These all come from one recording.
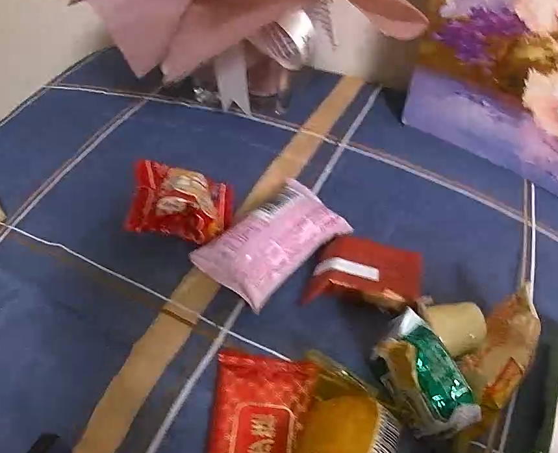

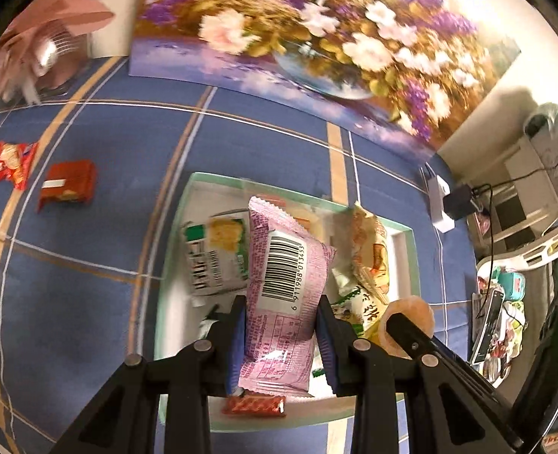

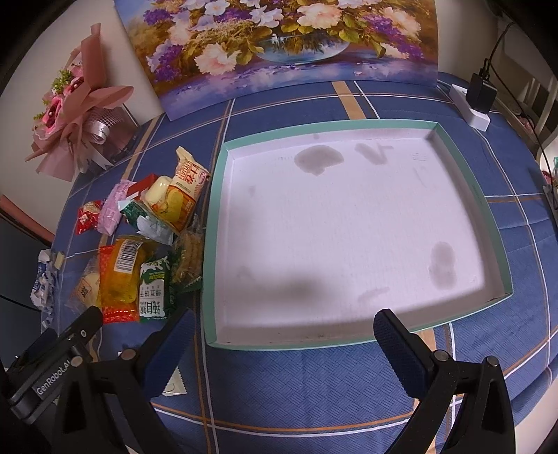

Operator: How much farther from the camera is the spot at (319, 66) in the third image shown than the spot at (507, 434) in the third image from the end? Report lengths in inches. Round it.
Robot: 3
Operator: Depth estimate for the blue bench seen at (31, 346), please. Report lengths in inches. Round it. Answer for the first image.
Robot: 9
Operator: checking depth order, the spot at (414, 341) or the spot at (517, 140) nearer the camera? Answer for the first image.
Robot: spot at (414, 341)
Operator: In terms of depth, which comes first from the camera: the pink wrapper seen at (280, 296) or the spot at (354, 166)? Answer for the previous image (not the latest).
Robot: pink wrapper seen at (280, 296)
